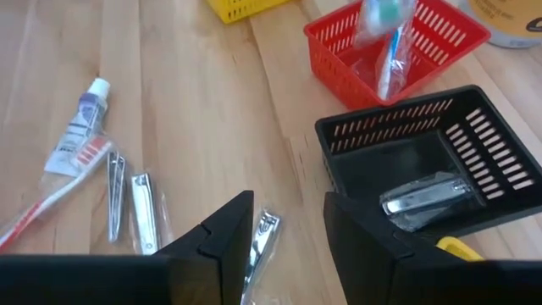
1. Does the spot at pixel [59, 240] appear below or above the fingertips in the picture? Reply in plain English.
In the picture, the spot at pixel [59, 240] is below the fingertips.
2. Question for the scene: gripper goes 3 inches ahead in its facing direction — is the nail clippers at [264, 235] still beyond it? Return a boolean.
True
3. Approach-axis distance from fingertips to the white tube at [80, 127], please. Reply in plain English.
Estimated 6 inches.
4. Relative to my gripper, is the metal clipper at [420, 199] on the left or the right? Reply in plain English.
The answer is right.
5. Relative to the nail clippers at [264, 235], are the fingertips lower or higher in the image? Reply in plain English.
The fingertips are higher in the image.
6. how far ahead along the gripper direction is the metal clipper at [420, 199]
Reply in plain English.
The metal clipper at [420, 199]: 5 inches.
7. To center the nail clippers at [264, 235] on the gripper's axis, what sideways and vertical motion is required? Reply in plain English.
Adjust 1 inch left and 3 inches down.
